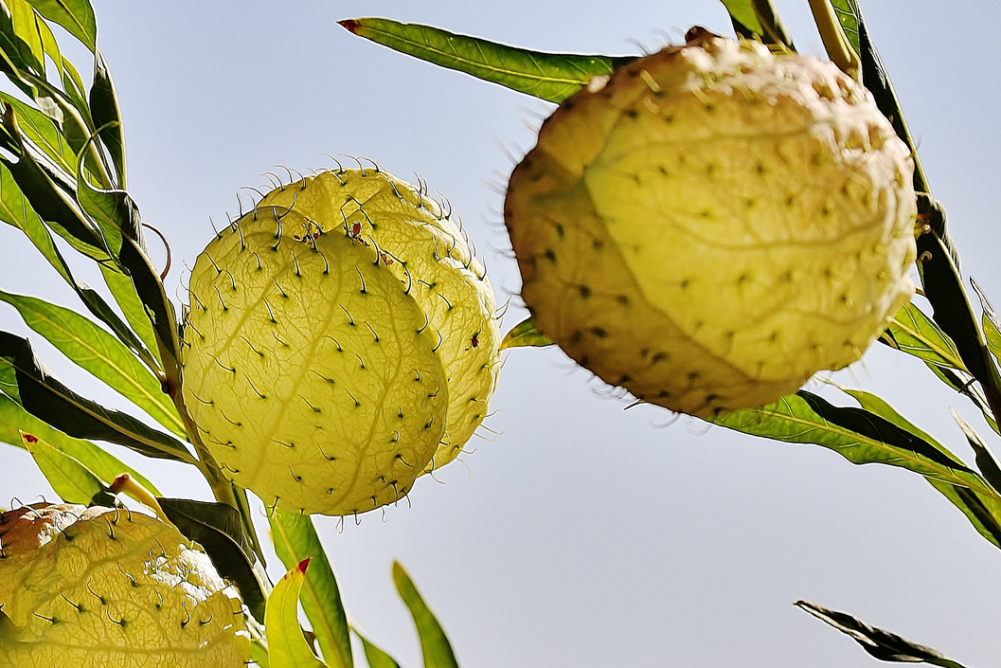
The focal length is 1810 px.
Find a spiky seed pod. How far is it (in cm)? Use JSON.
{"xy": [715, 225], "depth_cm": 24.7}
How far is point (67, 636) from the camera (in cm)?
29.9
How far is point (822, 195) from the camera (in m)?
0.25
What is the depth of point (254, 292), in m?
0.31
